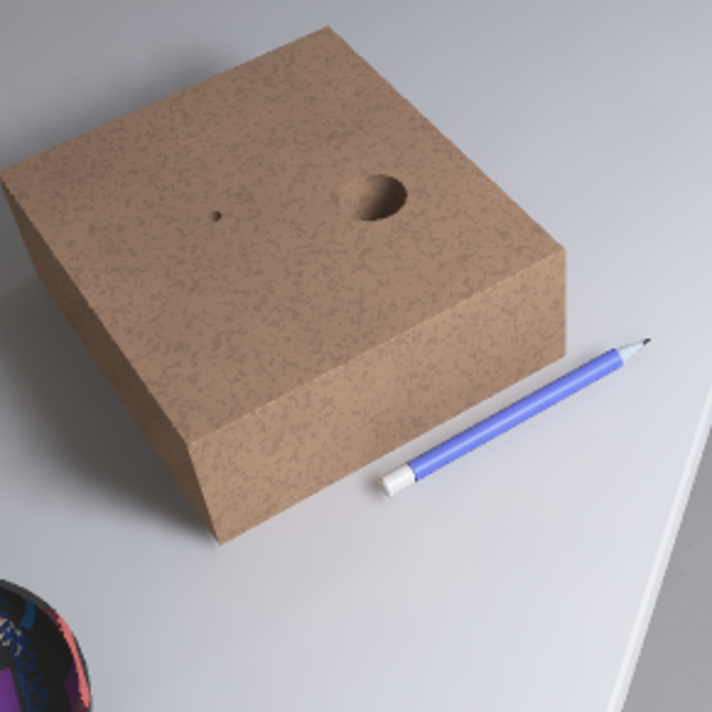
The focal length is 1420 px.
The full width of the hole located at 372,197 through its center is 2.9 cm.
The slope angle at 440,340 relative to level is 90°.
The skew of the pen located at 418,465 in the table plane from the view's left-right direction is 31°.
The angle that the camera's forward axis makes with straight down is 42°.
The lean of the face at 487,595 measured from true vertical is 90°.
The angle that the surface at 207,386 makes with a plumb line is 90°.
